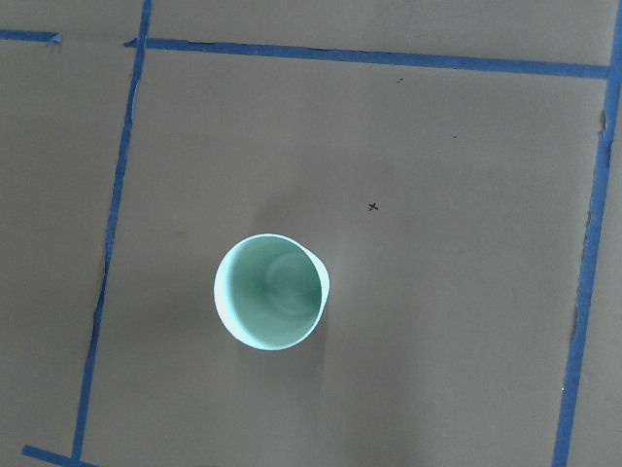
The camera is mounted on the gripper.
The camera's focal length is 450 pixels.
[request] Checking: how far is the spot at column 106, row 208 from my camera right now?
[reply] About 0.418 m.
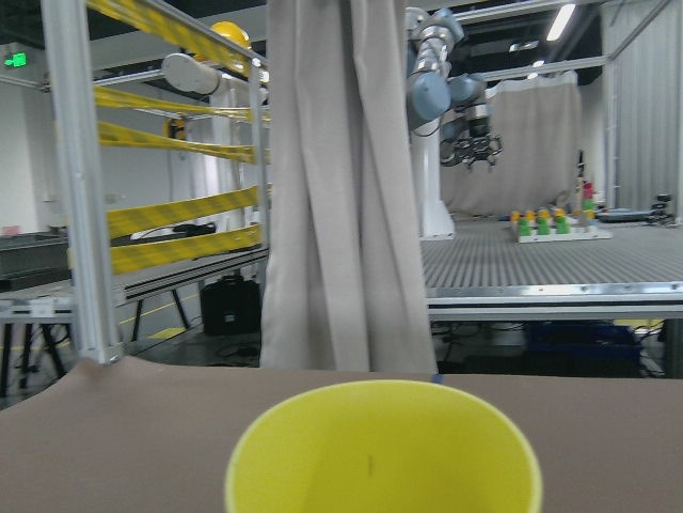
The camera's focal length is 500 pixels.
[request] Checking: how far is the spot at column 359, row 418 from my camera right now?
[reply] About 0.161 m.
